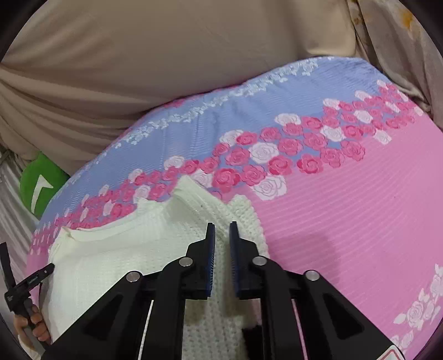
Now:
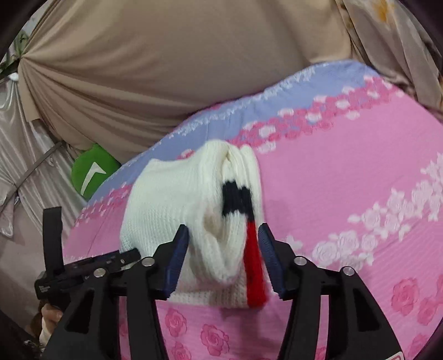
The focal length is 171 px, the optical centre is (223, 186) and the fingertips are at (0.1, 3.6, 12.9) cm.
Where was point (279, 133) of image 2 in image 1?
[286, 157]
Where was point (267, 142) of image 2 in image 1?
[266, 174]
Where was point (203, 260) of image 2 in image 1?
out of view
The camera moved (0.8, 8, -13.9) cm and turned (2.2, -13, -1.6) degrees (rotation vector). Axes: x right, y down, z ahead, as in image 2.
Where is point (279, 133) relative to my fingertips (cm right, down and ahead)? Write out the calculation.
Match in image 1: (286, 157)
Lens distortion: small
With the camera's turn undone = (286, 157) rotated by (-2.2, 13, 1.6) degrees = (335, 163)
Disparity in x = 335 − 279 = 56 px
Pixels from centre = 335 − 223 = 112 px
Depth = (focal length × move right − pixels from centre × move ahead) ÷ disparity = (171 × 0.8 − 112 × (-13.9)) ÷ 56 = (136.8 − (-1556.8)) ÷ 56 = 1693.6 ÷ 56 = 30.2 cm
Right of the camera ≈ 10.7 cm
Down from the camera ≈ -10.1 cm
From the fingertips = (right, down, depth) − fingertips = (10.7, -10.1, 30.2) − (0.1, 3.6, 12.9) = (10.6, -13.7, 17.3) cm
Is that point where the fingertips would close? no
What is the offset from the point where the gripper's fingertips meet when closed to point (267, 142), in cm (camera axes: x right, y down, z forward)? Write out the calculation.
Match in image 1: (266, 174)
Lens distortion: small
With the camera's turn undone = (266, 174) rotated by (-2.2, 13, 1.6) degrees = (311, 182)
Disparity in x = 311 − 267 = 44 px
Pixels from centre = 311 − 223 = 88 px
Depth = (focal length × move right − pixels from centre × move ahead) ÷ disparity = (171 × 0.8 − 88 × (-13.9)) ÷ 44 = (136.8 − (-1223.2)) ÷ 44 = 1360 ÷ 44 = 30.9 cm
Right of the camera ≈ 8.3 cm
Down from the camera ≈ -8.3 cm
From the fingertips = (right, down, depth) − fingertips = (8.3, -8.3, 30.9) − (0.1, 3.6, 12.9) = (8.2, -11.9, 18.0) cm
Is that point where the fingertips would close? no
